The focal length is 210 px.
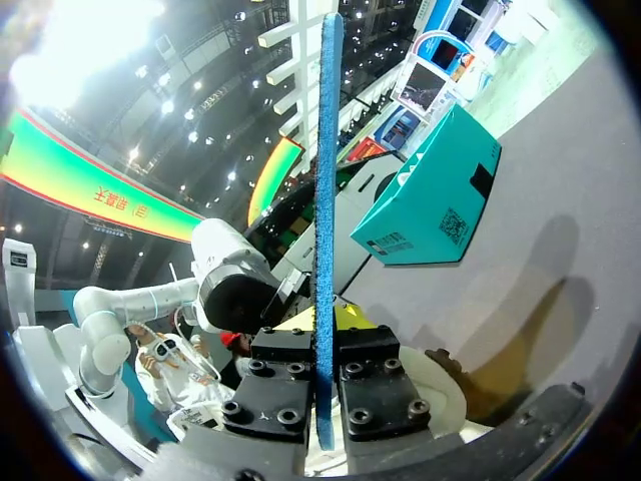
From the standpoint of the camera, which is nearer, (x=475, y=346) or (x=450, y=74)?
(x=475, y=346)

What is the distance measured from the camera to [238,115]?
5452mm

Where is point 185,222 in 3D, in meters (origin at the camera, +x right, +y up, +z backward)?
(-4.283, 0.243, -5.527)

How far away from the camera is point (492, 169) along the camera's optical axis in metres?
0.295

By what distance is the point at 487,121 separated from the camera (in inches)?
97.60

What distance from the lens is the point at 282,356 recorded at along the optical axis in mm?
69

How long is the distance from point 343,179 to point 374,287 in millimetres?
2307

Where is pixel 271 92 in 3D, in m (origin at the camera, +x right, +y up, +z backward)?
(-1.759, 4.561, -5.797)

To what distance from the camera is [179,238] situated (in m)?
5.551

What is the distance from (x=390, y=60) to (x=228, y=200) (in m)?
8.535

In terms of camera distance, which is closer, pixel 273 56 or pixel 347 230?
pixel 347 230

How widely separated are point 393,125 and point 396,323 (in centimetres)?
787.2

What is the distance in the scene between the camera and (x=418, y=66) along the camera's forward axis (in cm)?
460.5

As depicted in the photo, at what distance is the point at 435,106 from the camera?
16.937 ft

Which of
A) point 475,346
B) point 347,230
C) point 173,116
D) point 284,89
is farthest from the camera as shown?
point 284,89

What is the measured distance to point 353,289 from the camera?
30.17 inches

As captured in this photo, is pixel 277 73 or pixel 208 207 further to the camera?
pixel 208 207

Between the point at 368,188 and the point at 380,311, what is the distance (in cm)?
246.3

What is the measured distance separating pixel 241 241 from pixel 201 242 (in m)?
0.082

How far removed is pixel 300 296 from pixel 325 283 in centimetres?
15.0

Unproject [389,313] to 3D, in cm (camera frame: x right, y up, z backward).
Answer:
(12.0, -15.4, -36.5)

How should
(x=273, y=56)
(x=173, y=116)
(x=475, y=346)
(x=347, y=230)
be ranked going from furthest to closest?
1. (x=273, y=56)
2. (x=173, y=116)
3. (x=347, y=230)
4. (x=475, y=346)

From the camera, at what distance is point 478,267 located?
0.216 metres
